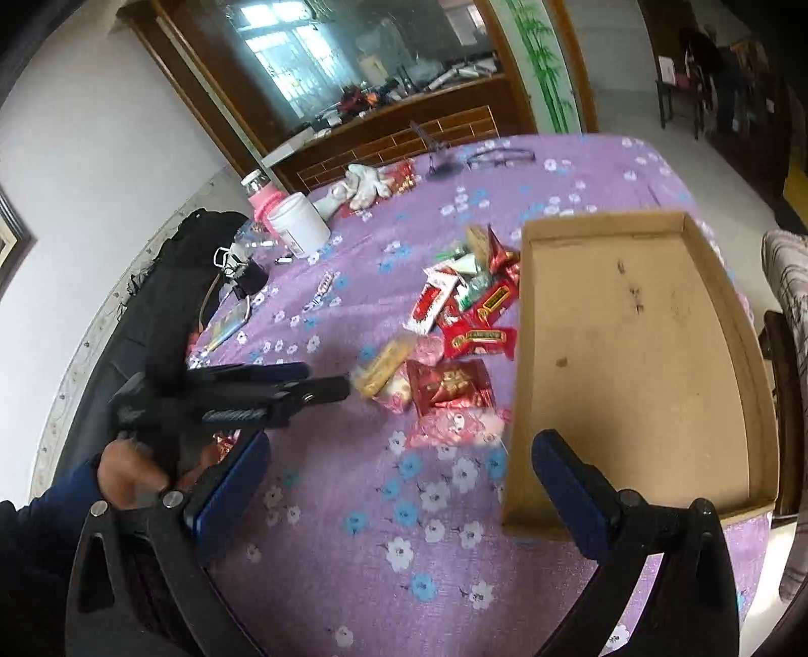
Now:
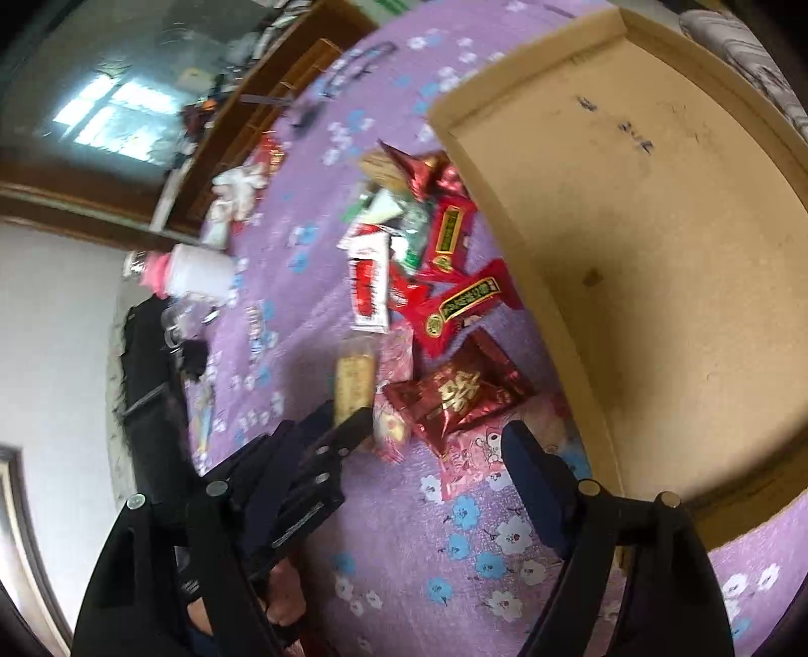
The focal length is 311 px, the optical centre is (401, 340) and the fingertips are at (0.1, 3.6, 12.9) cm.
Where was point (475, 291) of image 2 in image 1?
[491, 334]
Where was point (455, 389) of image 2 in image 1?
[452, 377]
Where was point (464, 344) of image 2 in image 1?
[469, 362]
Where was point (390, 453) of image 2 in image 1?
[390, 405]
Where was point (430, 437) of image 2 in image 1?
[420, 401]
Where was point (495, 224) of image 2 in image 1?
[523, 305]
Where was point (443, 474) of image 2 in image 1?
[413, 431]
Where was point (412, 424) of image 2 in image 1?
[414, 389]
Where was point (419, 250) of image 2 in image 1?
[473, 300]
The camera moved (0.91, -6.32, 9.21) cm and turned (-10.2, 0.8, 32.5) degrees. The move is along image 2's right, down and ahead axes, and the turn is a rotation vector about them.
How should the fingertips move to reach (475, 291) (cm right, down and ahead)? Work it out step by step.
In image 1: (491, 334)
Lens distortion: small
Corrected for the turn = (491, 334) rotated by (10.2, -0.8, -32.5) degrees = (456, 233)
Disparity in y = 233 − 291 = -58 px
Pixels from centre = 233 − 340 = -107 px
Depth = (focal length × move down − pixels from centre × move ahead) ÷ disparity = (311 × (-6.32) − (-107) × 9.21) ÷ (-58) = (-1965.52 − (-985.47)) ÷ (-58) = -980.05 ÷ (-58) = 16.9 cm
Right of the camera ≈ 4.2 cm
Down from the camera ≈ -2.7 cm
From the fingertips = (right, down, depth) − fingertips = (4.2, -2.7, 16.9) − (0.1, 3.6, 12.9) = (4.1, -6.3, 4.0) cm
Is that point where the fingertips would close? no
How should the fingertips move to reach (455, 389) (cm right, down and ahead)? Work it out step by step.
In image 1: (452, 377)
Lens distortion: small
Corrected for the turn = (452, 377) rotated by (10.2, -0.8, -32.5) degrees = (444, 292)
Disparity in y = 292 − 389 = -97 px
Pixels from centre = 292 − 340 = -48 px
Depth = (focal length × move down − pixels from centre × move ahead) ÷ disparity = (311 × (-6.32) − (-48) × 9.21) ÷ (-97) = (-1965.52 − (-442.08)) ÷ (-97) = -1523.44 ÷ (-97) = 15.7 cm
Right of the camera = (x − centre x) × depth ÷ focal length = (455 − 401) × 15.7 ÷ 311 = 2.7 cm
Down from the camera = (y − centre y) × depth ÷ focal length = (389 − 340) × 15.7 ÷ 311 = 2.5 cm
From the fingertips = (right, down, depth) − fingertips = (2.7, 2.5, 15.7) − (0.1, 3.6, 12.9) = (2.6, -1.1, 2.8) cm
Is that point where the fingertips would close? no
